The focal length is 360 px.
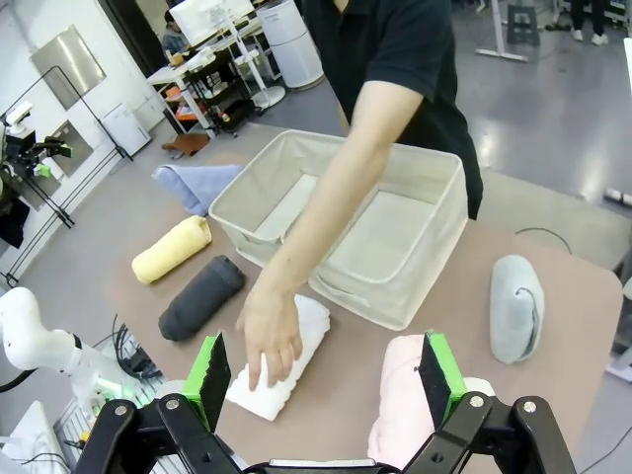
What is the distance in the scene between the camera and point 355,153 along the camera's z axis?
0.496 m

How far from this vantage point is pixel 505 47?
261.8 cm

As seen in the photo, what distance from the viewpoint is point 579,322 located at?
1.514 ft

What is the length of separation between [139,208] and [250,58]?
1631mm

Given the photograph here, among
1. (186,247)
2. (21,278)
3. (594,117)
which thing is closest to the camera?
(186,247)

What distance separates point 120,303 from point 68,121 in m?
3.588

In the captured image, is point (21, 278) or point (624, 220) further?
point (21, 278)

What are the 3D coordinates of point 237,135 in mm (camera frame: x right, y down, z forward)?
(-693, -973, 3032)

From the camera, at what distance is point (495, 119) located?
2099 millimetres

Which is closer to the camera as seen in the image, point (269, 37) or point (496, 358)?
point (496, 358)

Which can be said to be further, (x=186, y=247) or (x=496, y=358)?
(x=186, y=247)

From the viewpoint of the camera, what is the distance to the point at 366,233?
72.1 cm

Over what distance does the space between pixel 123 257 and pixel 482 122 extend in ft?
7.233

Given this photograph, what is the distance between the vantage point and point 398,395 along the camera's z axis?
44.3 centimetres

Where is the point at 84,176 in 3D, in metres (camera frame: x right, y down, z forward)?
(-2.714, -0.816, 3.558)

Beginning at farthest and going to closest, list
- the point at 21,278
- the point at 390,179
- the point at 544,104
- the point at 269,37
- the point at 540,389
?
1. the point at 21,278
2. the point at 269,37
3. the point at 544,104
4. the point at 390,179
5. the point at 540,389

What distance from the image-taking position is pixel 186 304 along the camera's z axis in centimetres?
68.2

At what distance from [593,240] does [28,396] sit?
3.928 m

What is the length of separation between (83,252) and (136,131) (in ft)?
4.984

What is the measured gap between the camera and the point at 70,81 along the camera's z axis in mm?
3033

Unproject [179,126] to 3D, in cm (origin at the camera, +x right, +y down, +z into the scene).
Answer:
(-139.8, -121.6, 336.4)

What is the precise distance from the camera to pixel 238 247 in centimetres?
80.2

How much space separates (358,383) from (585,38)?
12.907 ft
